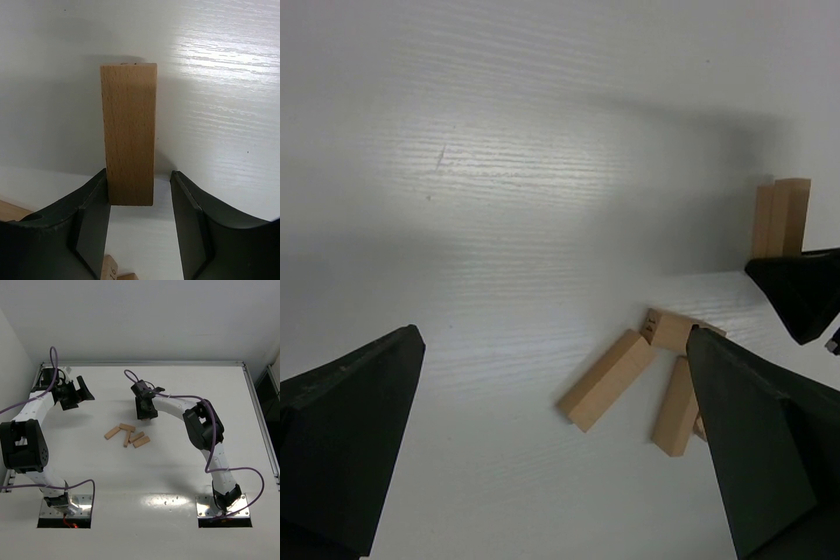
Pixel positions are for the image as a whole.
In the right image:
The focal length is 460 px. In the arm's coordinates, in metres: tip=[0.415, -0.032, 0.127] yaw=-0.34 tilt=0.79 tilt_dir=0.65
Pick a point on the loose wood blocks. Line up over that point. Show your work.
Loose wood blocks: at (605, 379)
Going straight down, the gripper lands at: (452, 271)
Error right in the picture ≈ 0.098 m
Error up in the picture ≈ -0.085 m
Picture right, in the arm's axes = (cos(yaw), sin(yaw)) = (cos(-0.34), sin(-0.34)) = (0.943, -0.333)
Picture up, in the arm's axes = (-sin(yaw), cos(yaw)) = (0.333, 0.943)
Move = error right × picture right + error up × picture up = 0.098 × (0.943, -0.333) + (-0.085) × (0.333, 0.943) = (0.064, -0.113) m
Goal = tip + move = (0.415, -0.032) + (0.064, -0.113) = (0.479, -0.145) m
Length of the move = √(0.064² + (-0.113)²) = 0.130 m
Already lined up (within 0.02 m)? 0.130 ≥ 0.02, so no
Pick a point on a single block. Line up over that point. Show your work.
Single block: at (778, 215)
Going straight down, the gripper lands at: (452, 271)
Error right in the picture ≈ 0.243 m
Error up in the picture ≈ 0.019 m
Picture right, in the arm's axes = (cos(yaw), sin(yaw)) = (cos(-0.34), sin(-0.34)) = (0.943, -0.333)
Picture up, in the arm's axes = (-sin(yaw), cos(yaw)) = (0.333, 0.943)
Move = error right × picture right + error up × picture up = 0.243 × (0.943, -0.333) + 0.019 × (0.333, 0.943) = (0.235, -0.063) m
Goal = tip + move = (0.415, -0.032) + (0.235, -0.063) = (0.650, -0.095) m
Length of the move = √(0.235² + (-0.063)²) = 0.243 m
Already lined up (within 0.02 m)? 0.243 ≥ 0.02, so no
